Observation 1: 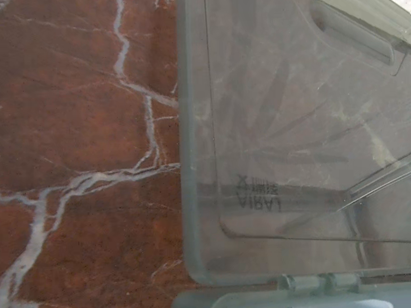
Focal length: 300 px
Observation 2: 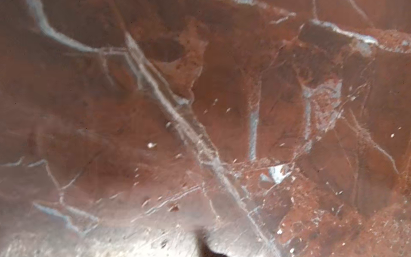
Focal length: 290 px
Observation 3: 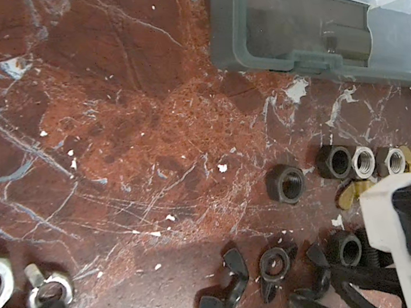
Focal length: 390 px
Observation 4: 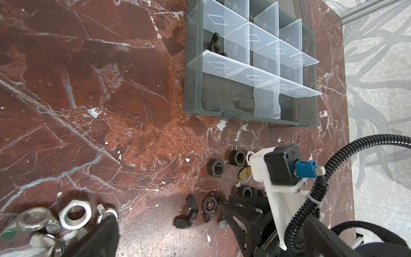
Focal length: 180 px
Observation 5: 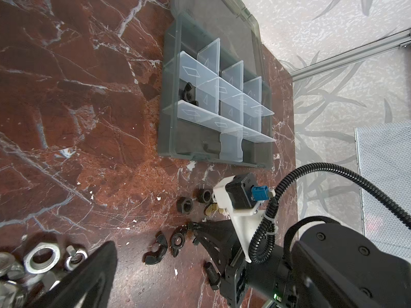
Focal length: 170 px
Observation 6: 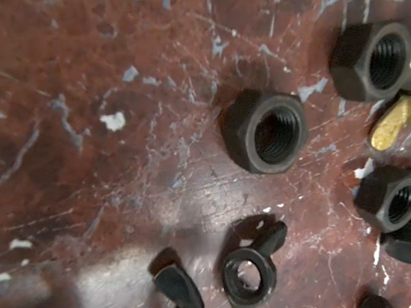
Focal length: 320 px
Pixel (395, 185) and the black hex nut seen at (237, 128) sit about 3 in from each other.
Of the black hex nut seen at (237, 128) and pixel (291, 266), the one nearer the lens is the black hex nut seen at (237, 128).
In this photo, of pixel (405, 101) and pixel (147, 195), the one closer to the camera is pixel (147, 195).
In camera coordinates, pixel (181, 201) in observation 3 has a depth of 10 in.
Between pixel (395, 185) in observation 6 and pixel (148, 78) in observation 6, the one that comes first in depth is pixel (148, 78) in observation 6.
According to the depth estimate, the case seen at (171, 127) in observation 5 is 9 in from the camera.
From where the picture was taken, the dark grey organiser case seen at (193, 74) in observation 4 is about 9 in away.
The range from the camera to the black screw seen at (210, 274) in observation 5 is 12 in.
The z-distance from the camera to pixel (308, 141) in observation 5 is 29 in.
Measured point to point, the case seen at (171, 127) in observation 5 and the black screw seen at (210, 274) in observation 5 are 10 in apart.
